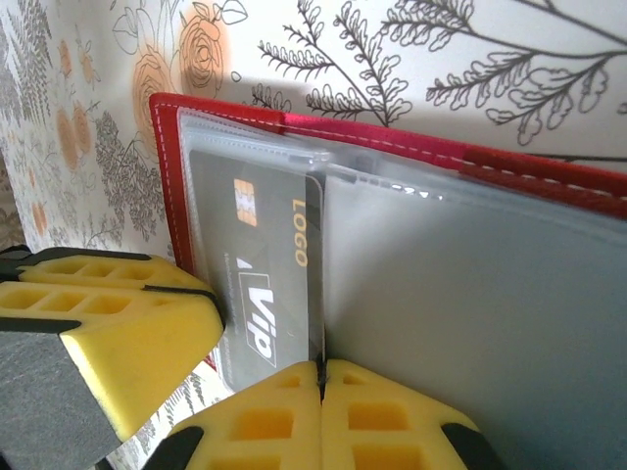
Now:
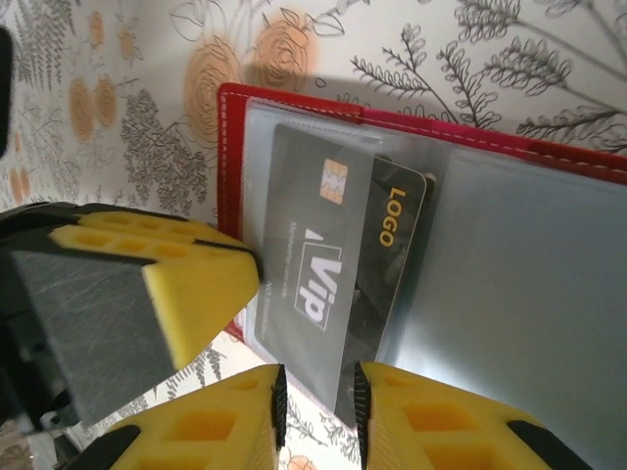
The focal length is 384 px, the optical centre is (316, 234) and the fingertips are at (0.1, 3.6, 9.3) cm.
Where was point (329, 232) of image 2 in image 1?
[255, 259]
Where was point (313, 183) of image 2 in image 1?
[231, 207]
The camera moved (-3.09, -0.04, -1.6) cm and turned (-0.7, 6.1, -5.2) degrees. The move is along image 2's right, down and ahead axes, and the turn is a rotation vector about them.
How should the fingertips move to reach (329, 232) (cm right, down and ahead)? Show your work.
Match in image 1: (255, 259)
Lens distortion: small
Corrected for the turn = (255, 259) rotated by (0.7, -6.1, 5.2) degrees = (210, 247)
Parallax in x = 210 − 329 = -119 px
Pixels from centre = 210 − 316 = -106 px
Depth = (focal length × move right − pixels from centre × move ahead) ÷ parallax = (384 × (-3.09) − (-106) × (-1.6)) ÷ (-119) = (-1186.56 − 169.6) ÷ (-119) = -1356.16 ÷ (-119) = 11.4 cm
Right of the camera = (x − centre x) × depth ÷ focal length = (329 − 316) × 11.4 ÷ 384 = 0.4 cm
Down from the camera = (y − centre y) × depth ÷ focal length = (232 − 234) × 11.4 ÷ 384 = -0.1 cm
Offset = (right, down, depth) − fingertips = (0.4, -0.1, 11.4) − (0.1, 3.6, 9.3) = (0.3, -3.7, 2.1) cm
If I closed now, would that point be between the fingertips? no
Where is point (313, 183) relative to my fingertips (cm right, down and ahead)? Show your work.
Match in image 1: (231, 207)
Lens distortion: small
Corrected for the turn = (231, 207) rotated by (0.7, -6.1, 5.2) degrees = (190, 192)
Parallax in x = 190 − 313 = -123 px
Pixels from centre = 190 − 316 = -126 px
Depth = (focal length × move right − pixels from centre × move ahead) ÷ parallax = (384 × (-3.09) − (-126) × (-1.6)) ÷ (-123) = (-1186.56 − 201.6) ÷ (-123) = -1388.16 ÷ (-123) = 11.3 cm
Right of the camera = (x − centre x) × depth ÷ focal length = (313 − 316) × 11.3 ÷ 384 = -0.1 cm
Down from the camera = (y − centre y) × depth ÷ focal length = (183 − 234) × 11.3 ÷ 384 = -1.5 cm
Offset = (right, down, depth) − fingertips = (-0.1, -1.5, 11.3) − (0.1, 3.6, 9.3) = (-0.2, -5.1, 2.0) cm
If I closed now, would that point be between the fingertips? no
